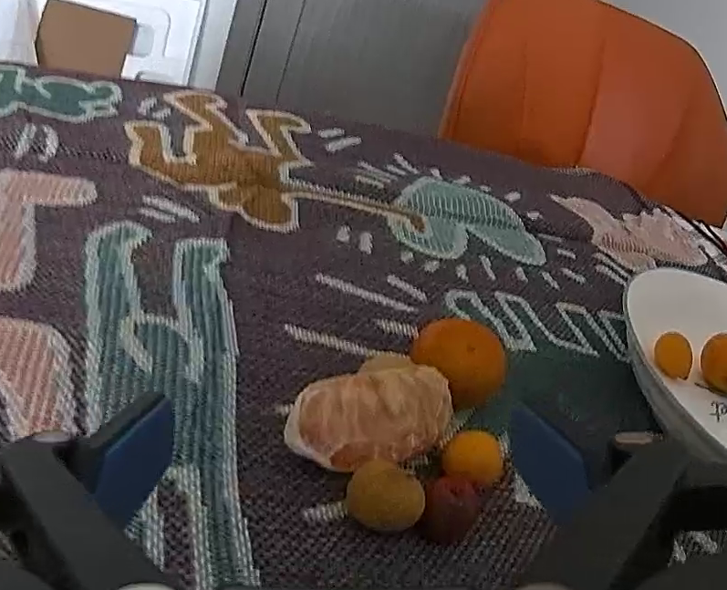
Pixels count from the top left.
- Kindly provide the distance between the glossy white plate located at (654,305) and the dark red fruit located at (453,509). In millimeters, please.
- They're about 220mm apart.
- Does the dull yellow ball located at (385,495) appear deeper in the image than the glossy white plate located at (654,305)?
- No
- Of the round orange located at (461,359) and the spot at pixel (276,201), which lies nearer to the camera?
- The round orange located at (461,359).
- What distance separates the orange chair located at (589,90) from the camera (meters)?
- The depth is 0.86m.
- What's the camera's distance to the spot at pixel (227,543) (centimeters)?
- 21cm or so.
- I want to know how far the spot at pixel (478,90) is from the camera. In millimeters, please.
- That's 747mm.
